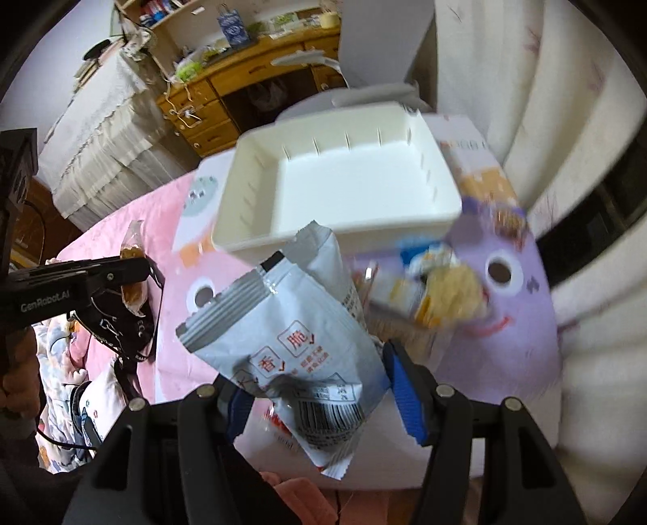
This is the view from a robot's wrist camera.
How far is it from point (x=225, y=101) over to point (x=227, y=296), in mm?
Just about 1427 millimetres.
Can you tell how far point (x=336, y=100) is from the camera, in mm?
Its depth is about 460 millimetres.
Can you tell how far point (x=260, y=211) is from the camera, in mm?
Maybe 410 millimetres.
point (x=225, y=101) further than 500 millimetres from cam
Yes
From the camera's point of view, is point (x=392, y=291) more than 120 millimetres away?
Yes
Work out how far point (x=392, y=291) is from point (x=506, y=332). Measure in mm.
It's about 170 millimetres.
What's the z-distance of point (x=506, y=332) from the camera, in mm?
Around 254 millimetres.
